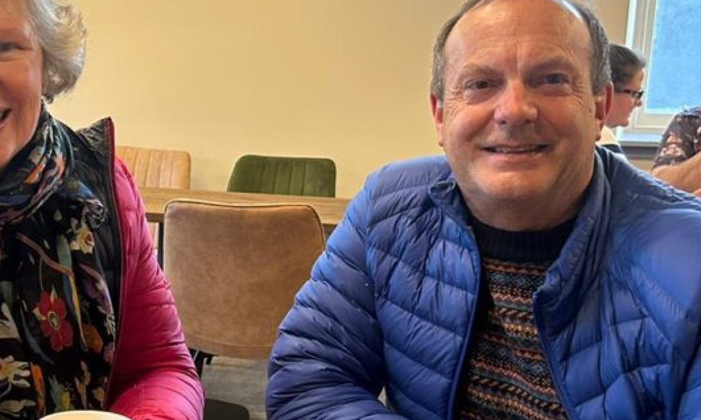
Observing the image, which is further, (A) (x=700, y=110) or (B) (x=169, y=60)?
(B) (x=169, y=60)

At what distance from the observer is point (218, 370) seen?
402 cm

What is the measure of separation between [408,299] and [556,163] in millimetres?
273

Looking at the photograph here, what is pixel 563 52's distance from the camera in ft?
3.81

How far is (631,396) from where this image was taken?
1036 mm

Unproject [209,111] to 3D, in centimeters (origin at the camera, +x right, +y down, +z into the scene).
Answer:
(-77, -53, 464)

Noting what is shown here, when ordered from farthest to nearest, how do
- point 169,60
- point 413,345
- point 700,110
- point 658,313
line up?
point 169,60 > point 700,110 > point 413,345 > point 658,313

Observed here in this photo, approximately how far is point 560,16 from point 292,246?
1.58m

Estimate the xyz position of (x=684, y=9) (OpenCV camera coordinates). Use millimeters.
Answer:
(1679, -1007, 4695)

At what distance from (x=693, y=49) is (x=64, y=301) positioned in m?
4.25

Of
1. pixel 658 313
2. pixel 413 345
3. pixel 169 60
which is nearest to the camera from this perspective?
pixel 658 313

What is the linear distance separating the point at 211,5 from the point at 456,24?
3.54 m

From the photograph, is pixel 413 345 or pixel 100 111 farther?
pixel 100 111

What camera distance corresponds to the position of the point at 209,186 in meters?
4.68

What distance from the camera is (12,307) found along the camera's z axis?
1160 mm

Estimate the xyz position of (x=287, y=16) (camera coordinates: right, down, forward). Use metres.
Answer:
(-0.34, -1.01, 4.56)

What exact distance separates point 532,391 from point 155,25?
3.86m

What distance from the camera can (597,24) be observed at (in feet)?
4.03

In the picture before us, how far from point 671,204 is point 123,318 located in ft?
2.56

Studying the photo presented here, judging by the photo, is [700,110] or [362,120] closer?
[700,110]

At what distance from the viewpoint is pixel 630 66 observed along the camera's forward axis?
3448mm

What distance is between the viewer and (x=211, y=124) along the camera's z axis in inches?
183

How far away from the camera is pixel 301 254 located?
2.65 m
